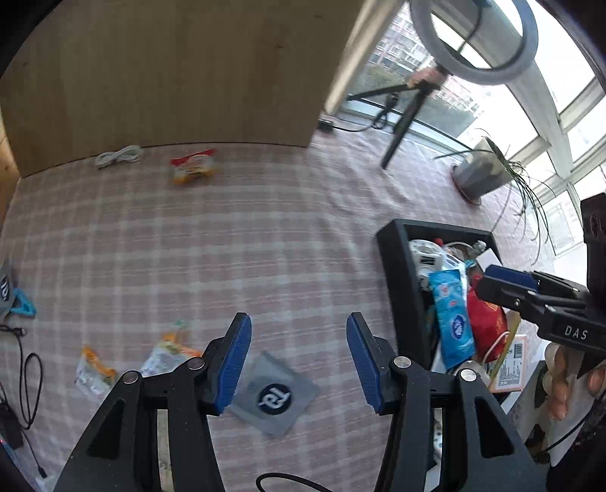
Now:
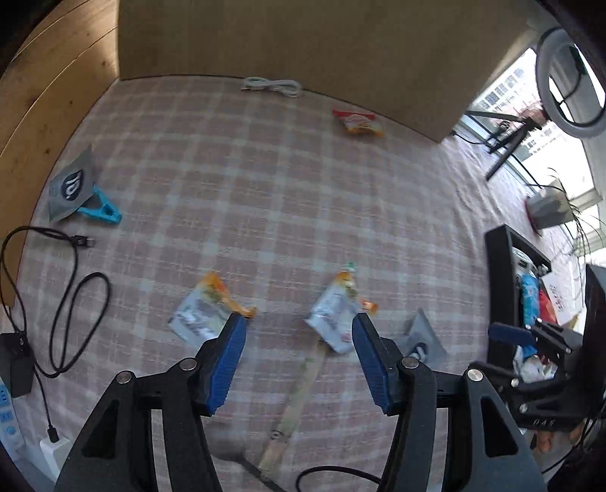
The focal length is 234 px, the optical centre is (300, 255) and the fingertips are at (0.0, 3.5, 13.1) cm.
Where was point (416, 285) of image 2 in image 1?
[263, 326]
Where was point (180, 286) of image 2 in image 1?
[74, 357]
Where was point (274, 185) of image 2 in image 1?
[115, 263]
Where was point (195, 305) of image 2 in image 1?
[84, 370]
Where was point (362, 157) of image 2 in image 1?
[195, 204]
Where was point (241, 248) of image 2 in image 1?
[101, 323]
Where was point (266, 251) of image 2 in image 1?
[116, 323]
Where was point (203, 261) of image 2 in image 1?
[82, 337]
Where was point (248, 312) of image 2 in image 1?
[110, 373]
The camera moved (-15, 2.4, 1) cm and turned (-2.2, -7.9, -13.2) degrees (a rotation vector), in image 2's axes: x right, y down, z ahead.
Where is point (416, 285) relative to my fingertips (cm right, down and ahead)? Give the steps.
Same point in image 1: (263, 326)
Lens distortion: too large to triangulate
Estimated depth ≈ 23.2 cm
Right of the camera ≈ 12.8 cm
Down from the camera ≈ 3.4 cm
From the fingertips = (right, down, depth) - fingertips = (12.8, 3.4, 23.2) - (0.0, 3.5, 13.1) = (12.8, -0.1, 10.1) cm
Between the fingers? no
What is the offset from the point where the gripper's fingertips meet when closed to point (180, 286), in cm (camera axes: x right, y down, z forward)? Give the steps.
Same point in image 1: (74, 357)
Lens distortion: too large to triangulate
Estimated depth ≈ 17.3 cm
Right of the camera ≈ -9.9 cm
Down from the camera ≈ 2.6 cm
From the fingertips = (right, down, depth) - fingertips = (-9.9, 2.6, 17.3) - (0.0, 3.5, 13.1) = (-9.9, -0.9, 4.2) cm
Between the fingers? no
